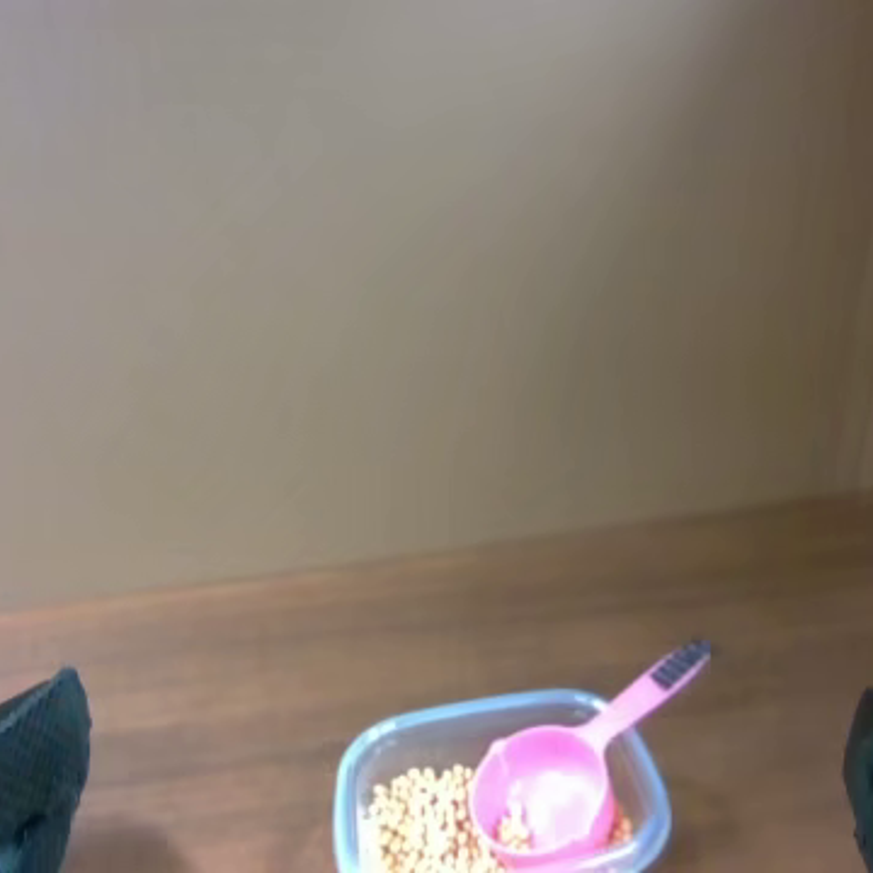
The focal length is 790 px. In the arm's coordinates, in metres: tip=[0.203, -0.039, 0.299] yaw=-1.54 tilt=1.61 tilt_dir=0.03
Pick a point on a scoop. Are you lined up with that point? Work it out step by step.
Scoop: at (539, 779)
Spot straight below the gripper: below the picture
Offset right in the picture ≈ 0.021 m
Offset up in the picture ≈ 0.250 m
Picture right, in the arm's axes = (cos(yaw), sin(yaw)) = (cos(-1.54), sin(-1.54)) = (0.031, -1.000)
Picture up, in the arm's axes = (-sin(yaw), cos(yaw)) = (1.000, 0.031)
Move = offset right * picture right + offset up * picture up = 0.021 * (0.031, -1.000) + 0.250 * (1.000, 0.031) = (0.251, -0.013) m
New position = tip + move = (0.203, -0.039) + (0.251, -0.013) = (0.454, -0.052) m
Distance to move = sqrt(0.251^2 + (-0.013)^2) = 0.251 m
Lined up (within 0.02 m)? 0.251 >= 0.02, so no
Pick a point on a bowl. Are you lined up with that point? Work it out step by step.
Bowl: at (437, 738)
Spot straight below the gripper: below the picture
Offset right in the picture ≈ -0.034 m
Offset up in the picture ≈ 0.264 m
Picture right, in the arm's axes = (cos(yaw), sin(yaw)) = (cos(-1.54), sin(-1.54)) = (0.031, -1.000)
Picture up, in the arm's axes = (-sin(yaw), cos(yaw)) = (1.000, 0.031)
Move = offset right * picture right + offset up * picture up = -0.034 * (0.031, -1.000) + 0.264 * (1.000, 0.031) = (0.263, 0.042) m
New position = tip + move = (0.203, -0.039) + (0.263, 0.042) = (0.466, 0.003) m
Distance to move = sqrt(0.263^2 + 0.042^2) = 0.266 m
Lined up (within 0.02 m)? 0.266 >= 0.02, so no
